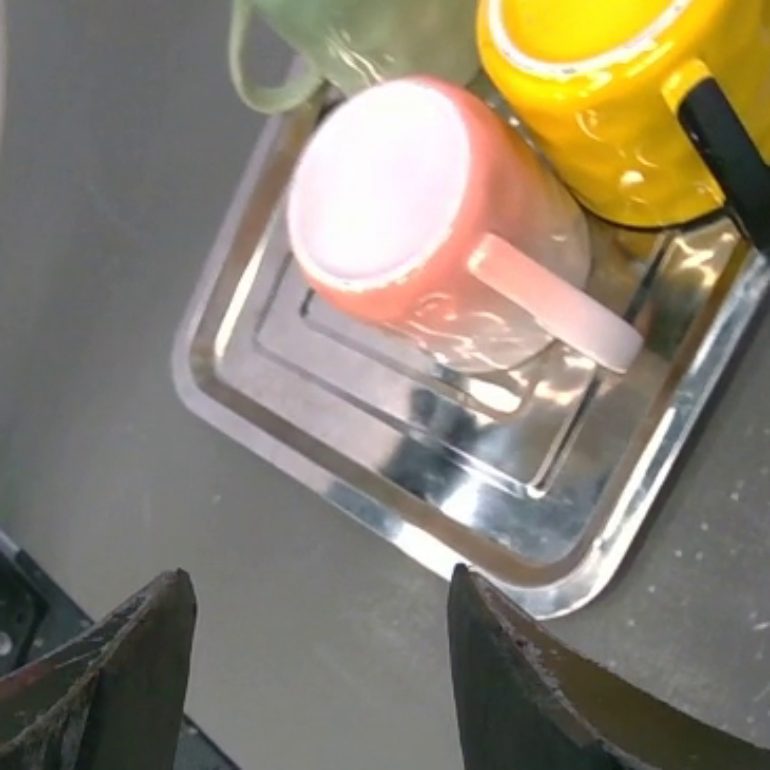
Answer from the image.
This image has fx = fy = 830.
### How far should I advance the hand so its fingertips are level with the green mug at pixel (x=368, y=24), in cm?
I'd say 25.6 cm.

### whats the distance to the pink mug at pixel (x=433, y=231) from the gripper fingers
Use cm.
The gap is 14.8 cm.

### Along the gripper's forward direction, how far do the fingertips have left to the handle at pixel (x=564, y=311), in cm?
About 12.9 cm along the axis.

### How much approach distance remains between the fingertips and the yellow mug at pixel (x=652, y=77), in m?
Close to 0.152 m.

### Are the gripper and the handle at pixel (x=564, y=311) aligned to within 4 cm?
no

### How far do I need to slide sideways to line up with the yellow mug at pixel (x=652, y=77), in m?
0.091 m to the right.

